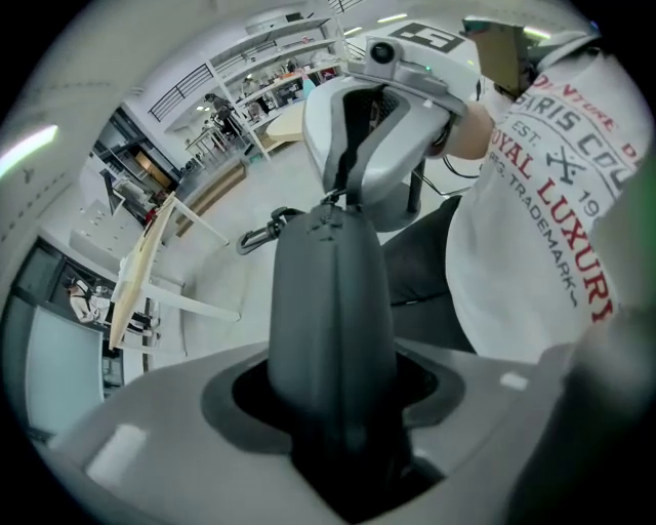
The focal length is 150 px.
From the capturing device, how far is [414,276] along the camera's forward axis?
1.067 ft

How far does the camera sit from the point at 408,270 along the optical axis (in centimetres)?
33.7

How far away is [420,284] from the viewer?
316mm

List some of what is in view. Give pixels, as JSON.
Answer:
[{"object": "glasses case", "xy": [328, 309]}, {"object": "carabiner", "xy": [261, 229]}]

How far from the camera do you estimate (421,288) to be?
12.42 inches
